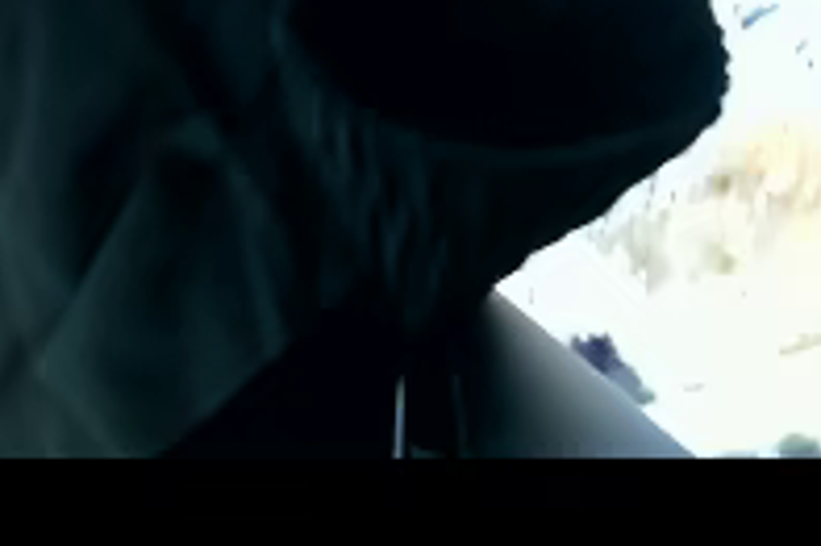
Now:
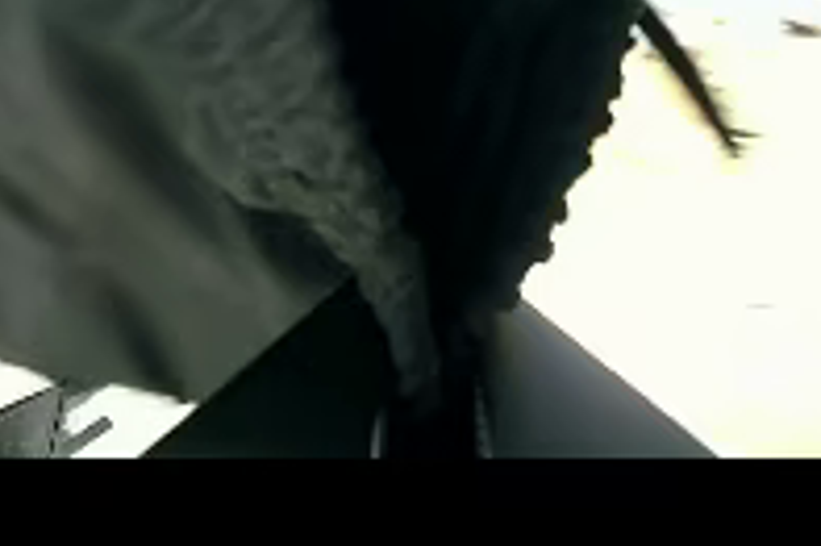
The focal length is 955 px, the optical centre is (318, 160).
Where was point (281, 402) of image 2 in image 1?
on the gripper
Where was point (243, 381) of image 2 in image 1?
on the gripper
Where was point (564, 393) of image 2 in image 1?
on the gripper
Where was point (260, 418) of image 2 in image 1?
on the gripper
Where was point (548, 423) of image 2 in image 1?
on the gripper
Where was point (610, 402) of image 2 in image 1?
on the gripper
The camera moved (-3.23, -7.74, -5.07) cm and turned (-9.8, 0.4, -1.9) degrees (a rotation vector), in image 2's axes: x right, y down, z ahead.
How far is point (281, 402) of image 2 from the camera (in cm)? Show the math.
In image 1: it moves with the camera, so can't triangulate
Estimated depth ≈ 11.1 cm
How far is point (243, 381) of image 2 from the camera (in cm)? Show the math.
In image 1: it moves with the camera, so can't triangulate
Estimated depth ≈ 11.7 cm
